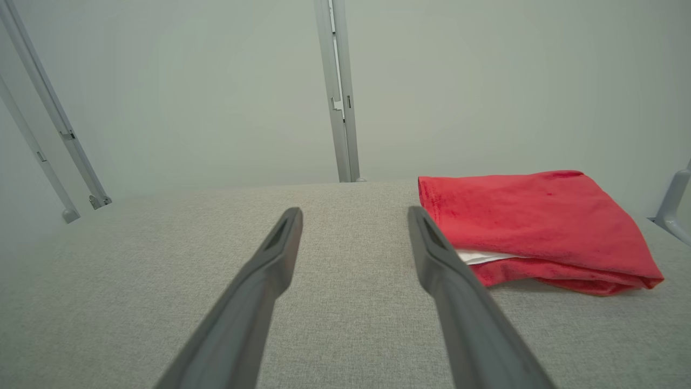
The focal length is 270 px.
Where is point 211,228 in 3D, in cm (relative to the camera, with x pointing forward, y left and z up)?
(42.9, 21.2, -6.0)

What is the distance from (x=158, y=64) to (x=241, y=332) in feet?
3.379

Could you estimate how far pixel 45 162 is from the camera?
0.882 metres

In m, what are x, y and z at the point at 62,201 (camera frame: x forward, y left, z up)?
(0.936, 1.026, -0.036)

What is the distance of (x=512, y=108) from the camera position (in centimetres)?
72.7

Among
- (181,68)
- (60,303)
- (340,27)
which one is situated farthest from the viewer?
(181,68)

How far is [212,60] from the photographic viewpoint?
2.592ft

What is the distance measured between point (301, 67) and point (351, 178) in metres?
0.370

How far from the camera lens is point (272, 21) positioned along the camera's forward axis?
0.727 metres

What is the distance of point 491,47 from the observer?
2.224 ft

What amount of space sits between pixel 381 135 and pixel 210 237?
0.577 meters

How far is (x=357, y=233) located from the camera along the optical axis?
36.8cm

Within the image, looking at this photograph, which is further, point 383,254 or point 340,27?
point 340,27

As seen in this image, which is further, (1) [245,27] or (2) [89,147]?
(2) [89,147]

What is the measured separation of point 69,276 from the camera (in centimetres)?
36.5

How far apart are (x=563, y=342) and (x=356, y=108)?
2.328 ft

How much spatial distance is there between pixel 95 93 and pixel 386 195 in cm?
107.1

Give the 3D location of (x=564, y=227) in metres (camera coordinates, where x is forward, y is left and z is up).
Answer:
(0.259, -0.219, -0.035)

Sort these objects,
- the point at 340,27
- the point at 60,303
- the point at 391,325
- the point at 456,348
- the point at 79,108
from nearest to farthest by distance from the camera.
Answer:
1. the point at 456,348
2. the point at 391,325
3. the point at 60,303
4. the point at 340,27
5. the point at 79,108

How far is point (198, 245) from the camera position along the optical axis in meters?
0.389

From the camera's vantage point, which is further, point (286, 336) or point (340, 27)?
point (340, 27)

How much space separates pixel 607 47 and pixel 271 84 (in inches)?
35.00

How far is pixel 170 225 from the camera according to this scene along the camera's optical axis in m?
0.460
